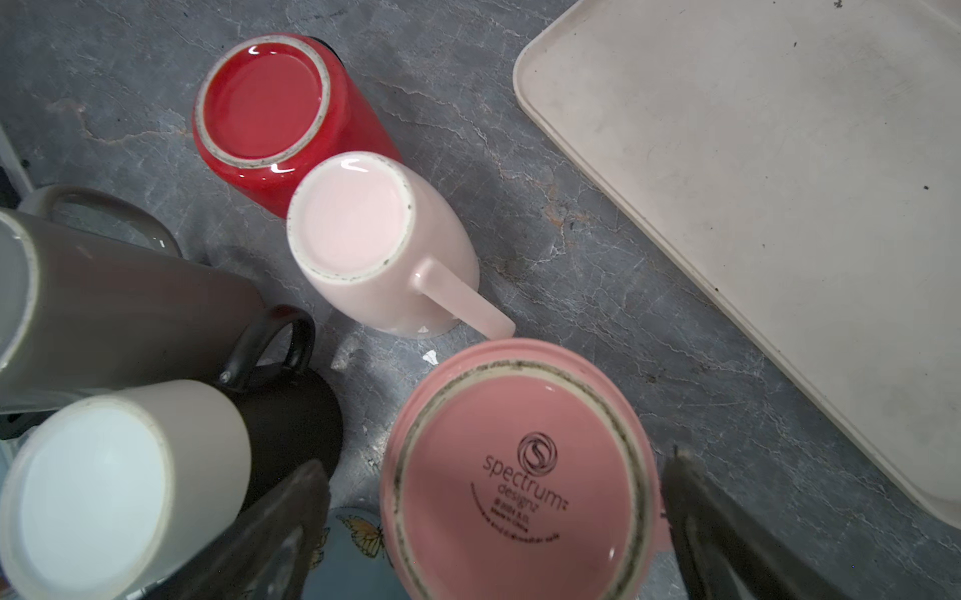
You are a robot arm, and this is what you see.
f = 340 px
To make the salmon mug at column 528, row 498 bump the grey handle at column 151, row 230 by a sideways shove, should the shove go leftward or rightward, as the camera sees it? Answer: leftward
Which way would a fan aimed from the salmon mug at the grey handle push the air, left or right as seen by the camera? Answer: left
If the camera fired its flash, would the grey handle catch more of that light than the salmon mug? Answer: no
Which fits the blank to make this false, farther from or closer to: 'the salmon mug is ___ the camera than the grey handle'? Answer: farther from
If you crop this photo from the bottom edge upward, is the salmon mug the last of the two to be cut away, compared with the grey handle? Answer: no
